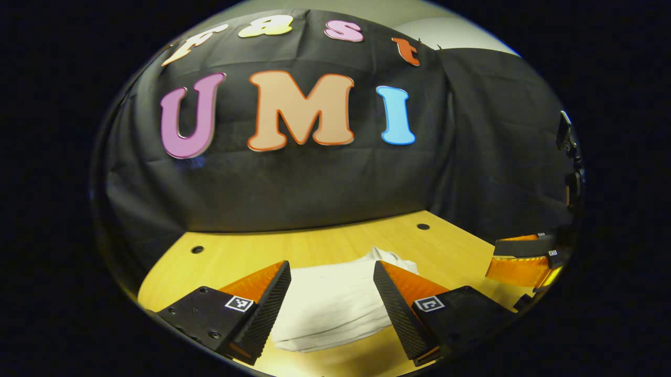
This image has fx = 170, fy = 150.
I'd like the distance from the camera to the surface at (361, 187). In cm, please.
61.1 cm
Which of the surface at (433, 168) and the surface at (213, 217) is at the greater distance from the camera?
the surface at (433, 168)
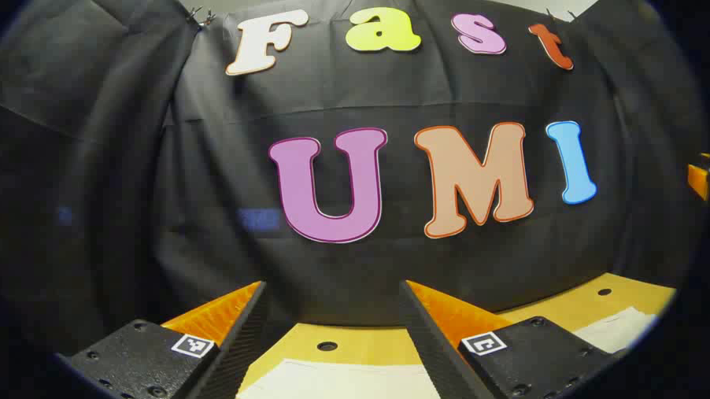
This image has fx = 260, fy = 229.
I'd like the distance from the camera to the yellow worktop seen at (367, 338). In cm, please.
60.0 cm
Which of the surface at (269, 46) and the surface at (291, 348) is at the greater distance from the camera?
the surface at (269, 46)
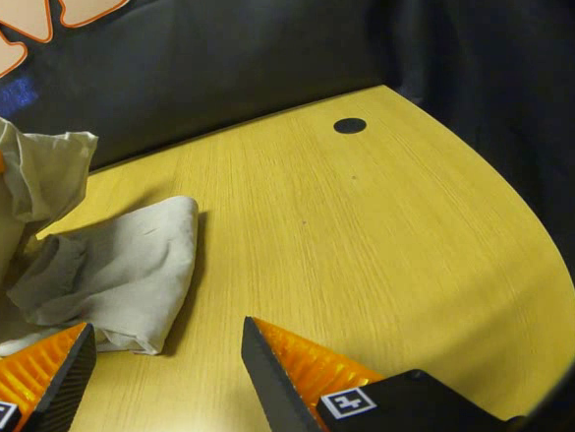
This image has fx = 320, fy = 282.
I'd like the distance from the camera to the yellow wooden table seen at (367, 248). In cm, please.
32.7 cm
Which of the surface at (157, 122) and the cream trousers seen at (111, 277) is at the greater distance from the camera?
the surface at (157, 122)
